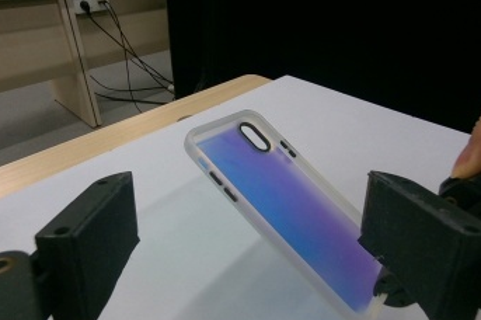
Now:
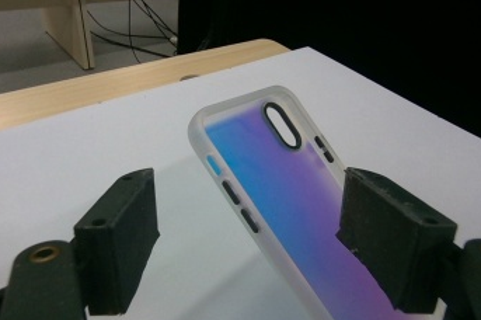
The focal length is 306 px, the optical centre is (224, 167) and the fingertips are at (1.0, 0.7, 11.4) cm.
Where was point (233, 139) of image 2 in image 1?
[217, 148]
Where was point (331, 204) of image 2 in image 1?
[304, 189]
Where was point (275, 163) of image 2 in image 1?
[252, 161]
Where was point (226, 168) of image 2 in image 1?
[211, 163]
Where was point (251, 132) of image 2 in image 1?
[231, 143]
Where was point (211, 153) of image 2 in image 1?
[200, 156]
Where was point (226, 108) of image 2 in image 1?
[210, 129]
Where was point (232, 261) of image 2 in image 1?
[234, 253]
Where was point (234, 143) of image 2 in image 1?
[218, 150]
